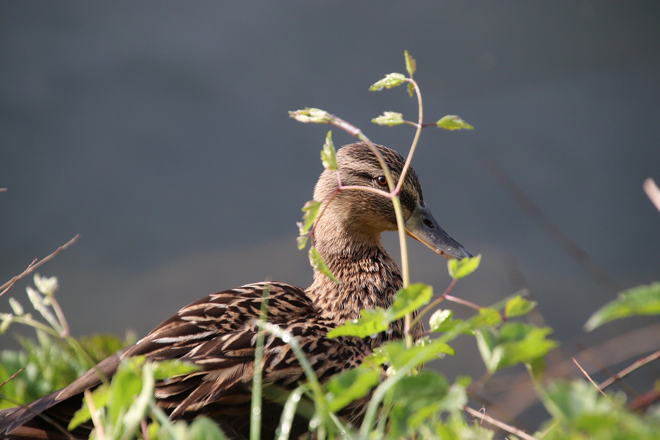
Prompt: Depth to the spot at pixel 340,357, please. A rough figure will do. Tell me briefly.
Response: Roughly 802 millimetres.

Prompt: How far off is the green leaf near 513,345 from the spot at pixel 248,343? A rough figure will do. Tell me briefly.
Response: ~306 millimetres

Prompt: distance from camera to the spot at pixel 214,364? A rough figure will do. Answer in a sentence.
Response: I'd say 772 millimetres.

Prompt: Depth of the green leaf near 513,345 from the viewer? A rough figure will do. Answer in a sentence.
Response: It's roughly 542 millimetres from the lens.

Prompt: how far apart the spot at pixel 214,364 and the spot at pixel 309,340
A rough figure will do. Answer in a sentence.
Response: They're about 88 millimetres apart.

